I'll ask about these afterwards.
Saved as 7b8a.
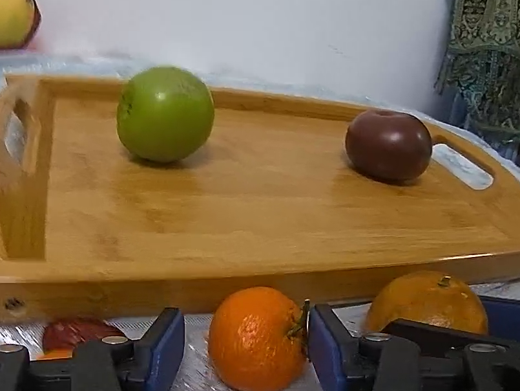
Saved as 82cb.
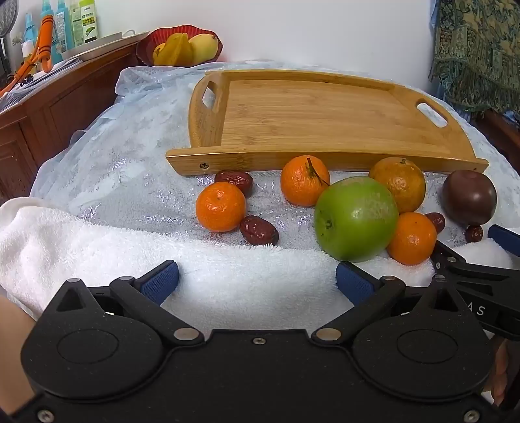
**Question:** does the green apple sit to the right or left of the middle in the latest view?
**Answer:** right

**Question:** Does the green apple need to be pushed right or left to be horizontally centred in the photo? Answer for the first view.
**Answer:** right

